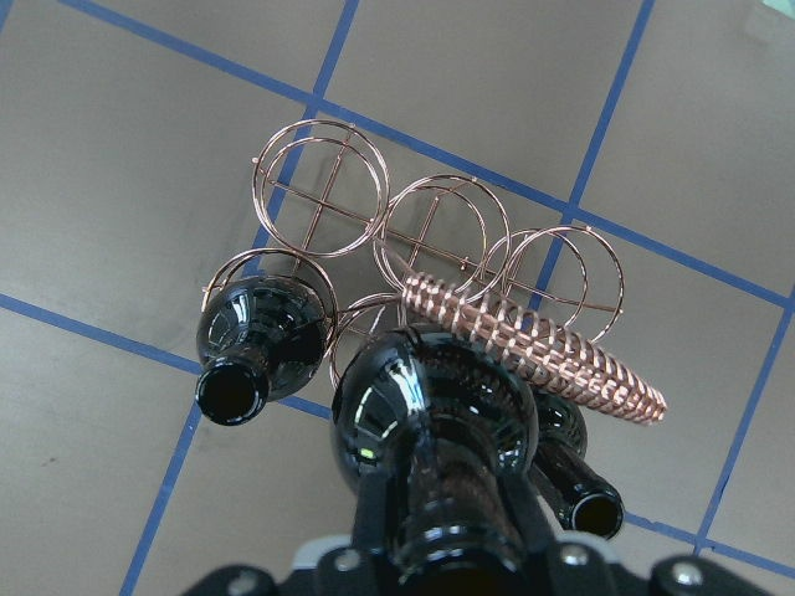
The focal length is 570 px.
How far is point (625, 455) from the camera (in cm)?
52.5
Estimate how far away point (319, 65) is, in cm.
46.7
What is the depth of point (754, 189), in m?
0.521
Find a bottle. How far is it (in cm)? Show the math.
Pixel: (263, 328)
Edge pixels: (197, 349), (323, 352)
Size in pixels = √((323 - 197)² + (352 - 349)²) = 126 px
Actual size ≈ 6.8 cm
Depth = focal length × actual size / size in pixels = 570 × 6.8 / 126 = 30.8 cm
